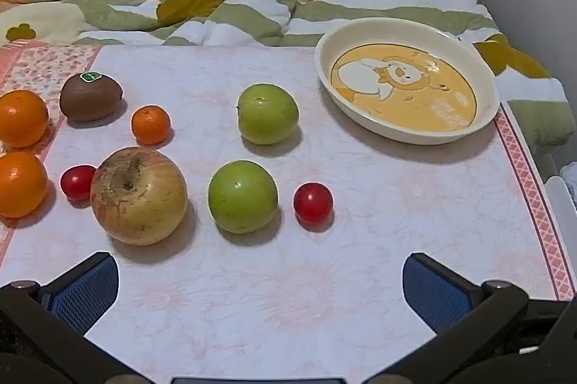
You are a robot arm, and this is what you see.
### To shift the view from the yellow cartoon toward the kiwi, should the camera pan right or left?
left

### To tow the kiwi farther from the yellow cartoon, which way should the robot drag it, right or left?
left

